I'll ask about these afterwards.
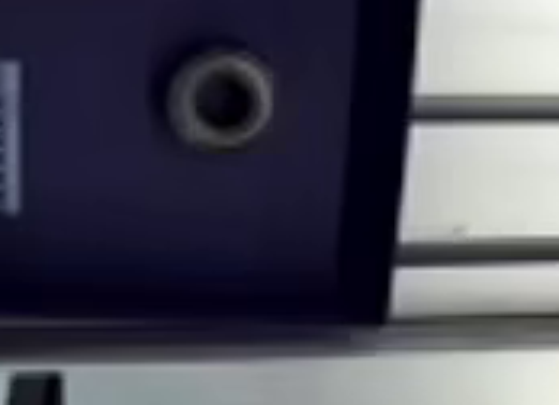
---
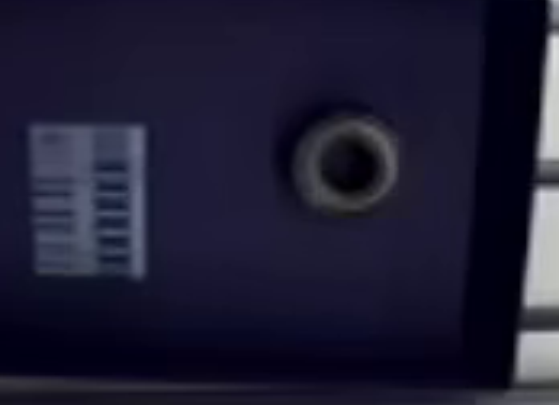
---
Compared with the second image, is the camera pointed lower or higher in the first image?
lower
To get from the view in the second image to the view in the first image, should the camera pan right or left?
right
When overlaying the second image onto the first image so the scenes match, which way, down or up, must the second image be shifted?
up
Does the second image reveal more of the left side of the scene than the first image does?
yes
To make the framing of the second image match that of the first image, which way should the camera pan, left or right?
right
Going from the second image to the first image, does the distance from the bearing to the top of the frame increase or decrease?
decrease
